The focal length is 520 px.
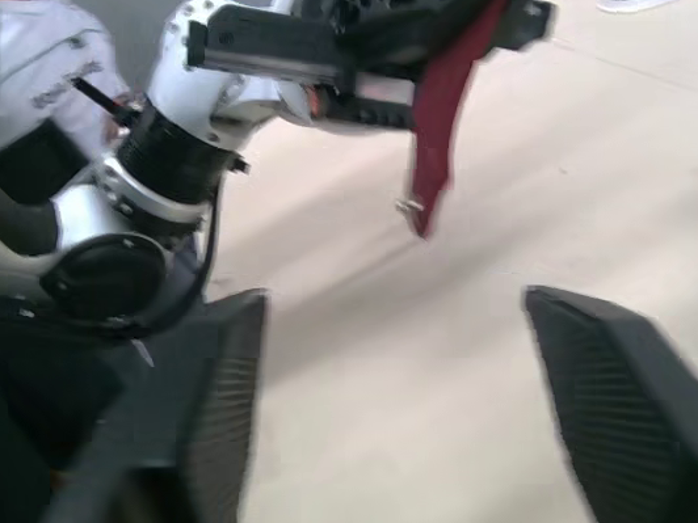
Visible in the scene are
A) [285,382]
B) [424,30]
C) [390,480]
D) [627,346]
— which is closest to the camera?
[627,346]

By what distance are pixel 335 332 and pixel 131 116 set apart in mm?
173

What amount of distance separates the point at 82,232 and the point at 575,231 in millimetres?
287

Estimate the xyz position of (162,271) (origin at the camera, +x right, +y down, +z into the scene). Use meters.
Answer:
(-0.112, 0.006, 0.306)

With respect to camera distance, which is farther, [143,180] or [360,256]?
[360,256]

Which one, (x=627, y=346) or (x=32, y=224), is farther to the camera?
(x=32, y=224)

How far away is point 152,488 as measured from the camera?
6.5 centimetres

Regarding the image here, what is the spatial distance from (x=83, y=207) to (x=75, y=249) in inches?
0.98

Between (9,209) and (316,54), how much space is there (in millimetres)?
212

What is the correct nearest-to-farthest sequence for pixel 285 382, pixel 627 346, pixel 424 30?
pixel 627 346 → pixel 424 30 → pixel 285 382

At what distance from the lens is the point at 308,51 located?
146 millimetres

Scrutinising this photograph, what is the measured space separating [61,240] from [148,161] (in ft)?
0.221

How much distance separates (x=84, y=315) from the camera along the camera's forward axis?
0.983 feet

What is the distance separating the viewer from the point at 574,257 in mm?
300

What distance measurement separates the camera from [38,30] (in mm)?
895

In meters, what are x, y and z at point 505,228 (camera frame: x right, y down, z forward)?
(0.102, -0.021, 0.338)

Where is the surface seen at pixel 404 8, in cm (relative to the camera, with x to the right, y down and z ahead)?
(1.4, -6.6, 13.3)

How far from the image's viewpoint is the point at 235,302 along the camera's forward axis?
0.092 m

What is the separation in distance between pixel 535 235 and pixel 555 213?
0.023 metres

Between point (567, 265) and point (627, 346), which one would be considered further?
point (567, 265)

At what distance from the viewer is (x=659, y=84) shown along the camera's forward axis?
39.1 cm

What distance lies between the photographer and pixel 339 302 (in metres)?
0.348

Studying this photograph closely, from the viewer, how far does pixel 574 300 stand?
9.1 centimetres
